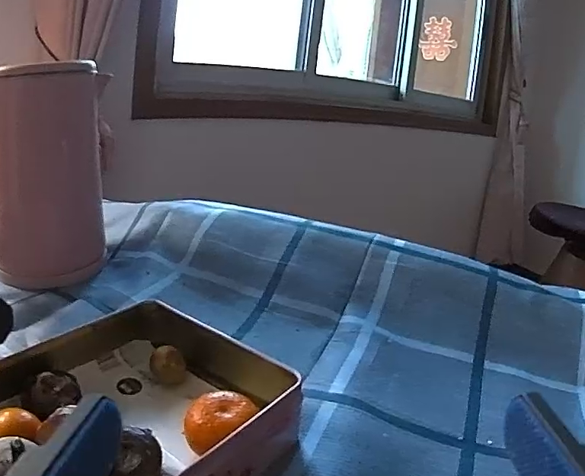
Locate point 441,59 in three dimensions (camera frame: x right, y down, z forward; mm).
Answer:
(714, -873, 2073)

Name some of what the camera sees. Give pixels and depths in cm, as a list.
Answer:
- pink kettle (26, 176): 40.3 cm
- pink metal tin (246, 428): 22.6 cm

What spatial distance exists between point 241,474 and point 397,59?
1.891m

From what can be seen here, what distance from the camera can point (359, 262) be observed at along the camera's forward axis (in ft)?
1.525

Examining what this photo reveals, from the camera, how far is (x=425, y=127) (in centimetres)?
191.7

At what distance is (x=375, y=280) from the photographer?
44.9 cm

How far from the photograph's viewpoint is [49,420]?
0.220 metres

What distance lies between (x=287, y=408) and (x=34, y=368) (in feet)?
0.561

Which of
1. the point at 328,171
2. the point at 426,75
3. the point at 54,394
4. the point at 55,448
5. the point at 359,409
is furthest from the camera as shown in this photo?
the point at 426,75

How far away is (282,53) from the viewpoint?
151.1 cm

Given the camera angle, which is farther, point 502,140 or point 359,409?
point 502,140

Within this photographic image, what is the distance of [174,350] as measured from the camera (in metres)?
0.320

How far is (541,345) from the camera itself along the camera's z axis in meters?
0.377

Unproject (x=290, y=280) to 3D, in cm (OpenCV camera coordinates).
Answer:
(-0.2, 4.1, 45.6)

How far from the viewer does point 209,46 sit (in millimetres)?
1335

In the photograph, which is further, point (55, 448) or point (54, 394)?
point (54, 394)

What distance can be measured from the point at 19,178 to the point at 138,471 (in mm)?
321

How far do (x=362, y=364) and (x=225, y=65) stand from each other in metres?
1.196
